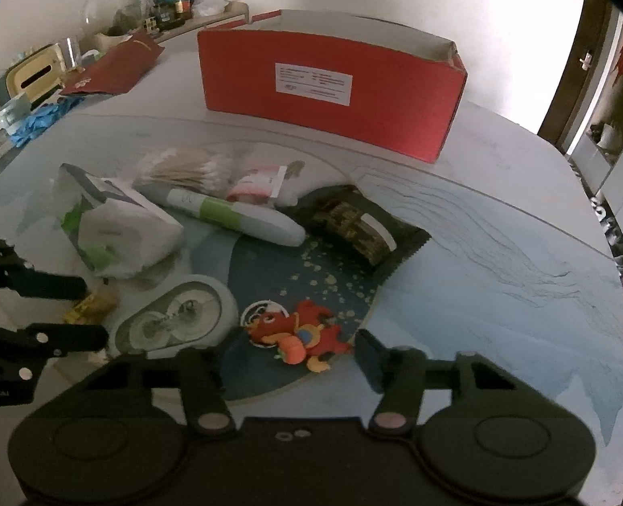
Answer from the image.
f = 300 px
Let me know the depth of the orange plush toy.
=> 0.145 m
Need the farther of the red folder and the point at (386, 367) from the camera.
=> the red folder
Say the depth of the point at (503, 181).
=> 0.284 m
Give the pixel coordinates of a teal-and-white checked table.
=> There isn't a teal-and-white checked table in this view.
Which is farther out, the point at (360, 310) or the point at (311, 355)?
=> the point at (360, 310)
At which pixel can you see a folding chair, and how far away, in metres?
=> I don't see the folding chair anywhere in the frame.
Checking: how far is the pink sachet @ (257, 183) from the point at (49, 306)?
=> 0.191 m
